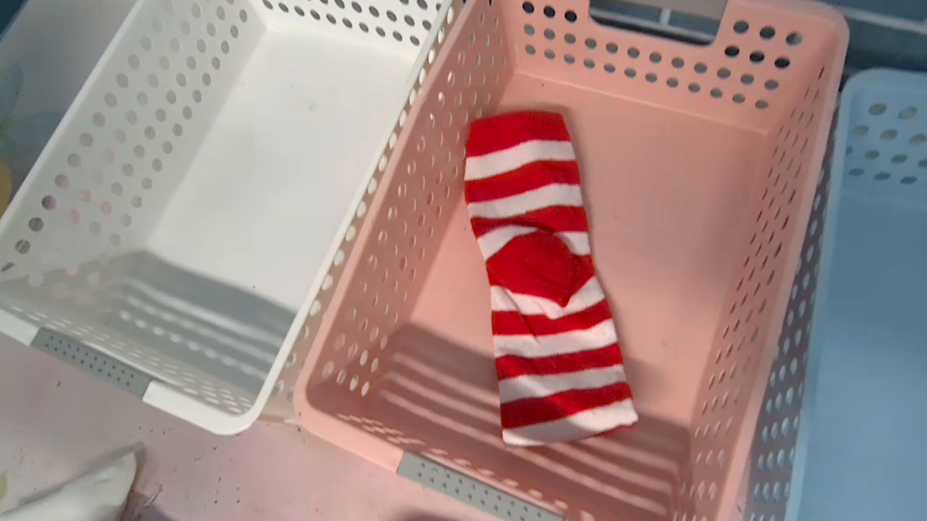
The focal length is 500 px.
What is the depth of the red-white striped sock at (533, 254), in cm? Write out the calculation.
Actual size ≈ 20.5 cm
Endpoints: (504, 114), (573, 440)
Size in the image = sqrt((573 - 504)^2 + (440 - 114)^2) = 333 px
Distance = focal length * actual size / size in the image = 500 * 20.5 / 333 = 30.8 cm
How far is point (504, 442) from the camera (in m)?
0.32
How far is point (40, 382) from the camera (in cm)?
37.0
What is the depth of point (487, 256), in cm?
32.5
